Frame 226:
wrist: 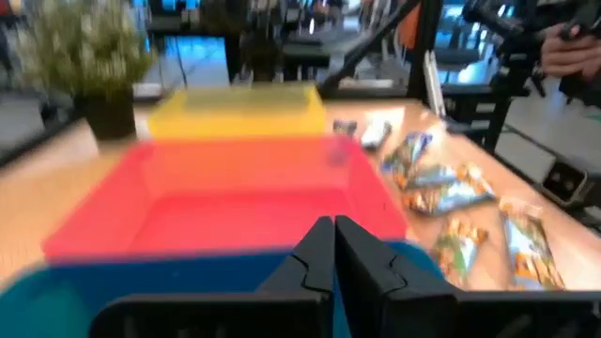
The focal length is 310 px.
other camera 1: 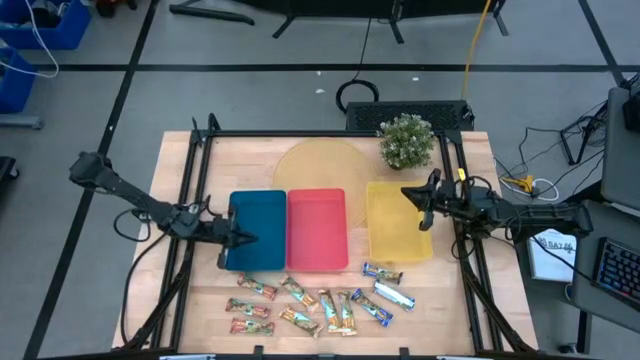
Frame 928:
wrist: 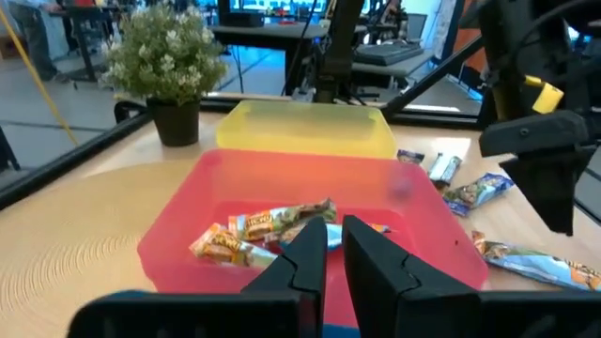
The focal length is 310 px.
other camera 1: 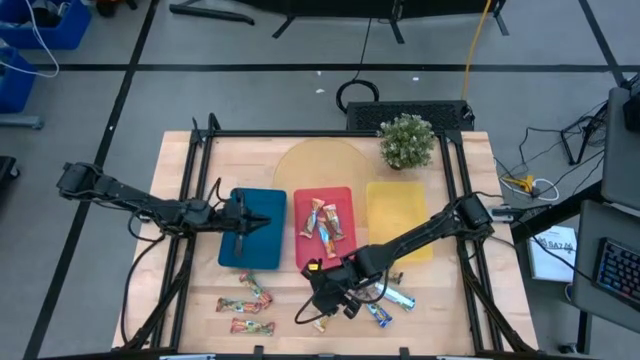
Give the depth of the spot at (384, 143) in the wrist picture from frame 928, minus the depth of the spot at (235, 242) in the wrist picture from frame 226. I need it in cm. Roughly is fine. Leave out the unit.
13

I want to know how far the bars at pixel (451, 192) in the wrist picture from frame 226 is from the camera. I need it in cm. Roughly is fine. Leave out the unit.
35

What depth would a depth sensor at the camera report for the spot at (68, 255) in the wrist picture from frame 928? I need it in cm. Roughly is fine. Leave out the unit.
30

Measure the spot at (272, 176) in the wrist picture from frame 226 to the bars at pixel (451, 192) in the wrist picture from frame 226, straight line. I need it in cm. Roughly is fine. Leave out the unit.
21

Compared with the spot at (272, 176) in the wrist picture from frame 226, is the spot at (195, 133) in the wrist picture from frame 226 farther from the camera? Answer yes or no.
yes

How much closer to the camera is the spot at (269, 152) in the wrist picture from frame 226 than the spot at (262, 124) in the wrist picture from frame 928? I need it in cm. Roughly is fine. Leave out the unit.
19

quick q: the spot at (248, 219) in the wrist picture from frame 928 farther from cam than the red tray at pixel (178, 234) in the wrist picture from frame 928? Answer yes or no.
yes

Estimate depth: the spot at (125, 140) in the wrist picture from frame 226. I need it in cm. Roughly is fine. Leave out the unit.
52

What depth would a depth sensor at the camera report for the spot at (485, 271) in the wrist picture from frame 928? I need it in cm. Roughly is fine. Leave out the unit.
21

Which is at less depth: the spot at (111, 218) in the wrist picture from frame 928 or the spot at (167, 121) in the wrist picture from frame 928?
spot at (111, 218) in the wrist picture from frame 928

